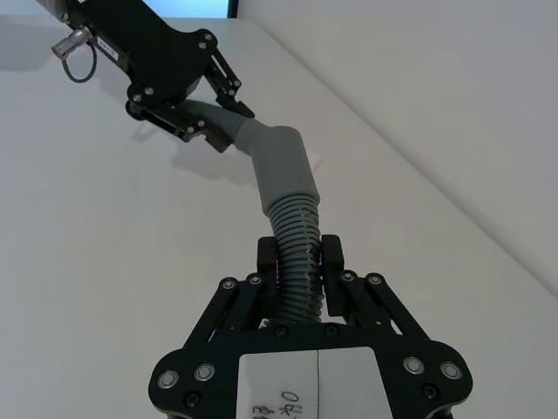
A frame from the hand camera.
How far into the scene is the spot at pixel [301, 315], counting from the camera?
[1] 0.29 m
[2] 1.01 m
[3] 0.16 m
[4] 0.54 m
3
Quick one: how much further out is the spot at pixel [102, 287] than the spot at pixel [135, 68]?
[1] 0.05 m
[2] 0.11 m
1
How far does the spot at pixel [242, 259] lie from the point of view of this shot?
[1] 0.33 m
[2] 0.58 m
1
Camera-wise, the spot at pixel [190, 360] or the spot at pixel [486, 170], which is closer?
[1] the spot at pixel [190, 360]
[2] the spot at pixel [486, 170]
1
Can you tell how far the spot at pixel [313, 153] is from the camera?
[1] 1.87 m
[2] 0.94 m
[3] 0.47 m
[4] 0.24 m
3
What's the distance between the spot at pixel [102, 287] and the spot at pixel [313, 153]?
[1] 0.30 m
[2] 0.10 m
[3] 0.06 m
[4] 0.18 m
1
